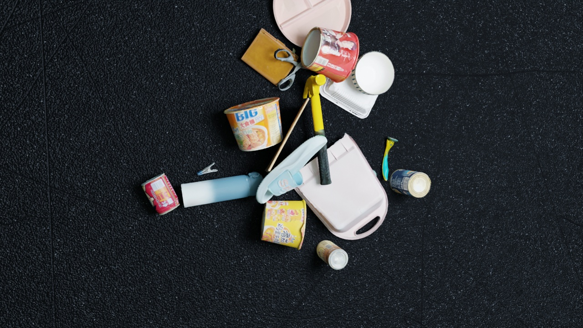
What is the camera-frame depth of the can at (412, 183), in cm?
124.8
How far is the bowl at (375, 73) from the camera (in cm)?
115.1
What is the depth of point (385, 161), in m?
1.256
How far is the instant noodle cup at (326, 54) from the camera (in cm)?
110.9
